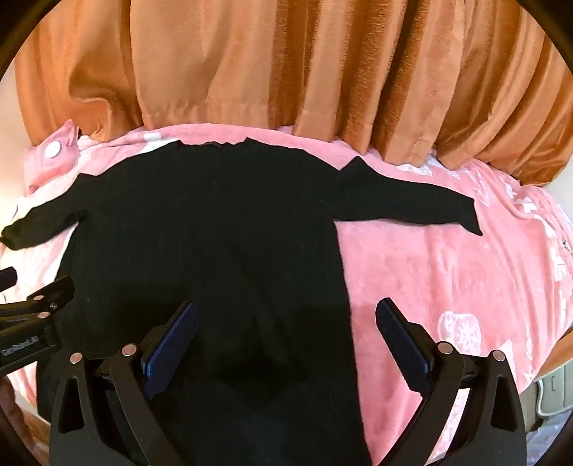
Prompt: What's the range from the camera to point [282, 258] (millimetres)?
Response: 246 mm.

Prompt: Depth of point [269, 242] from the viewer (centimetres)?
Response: It's about 25.8 cm away.

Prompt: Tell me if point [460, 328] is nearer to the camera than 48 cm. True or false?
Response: true

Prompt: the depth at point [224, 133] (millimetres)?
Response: It's roughly 417 mm from the lens.

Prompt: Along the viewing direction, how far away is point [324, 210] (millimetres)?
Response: 300 mm.

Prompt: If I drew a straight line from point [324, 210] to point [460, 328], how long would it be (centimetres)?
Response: About 25.6 cm apart.

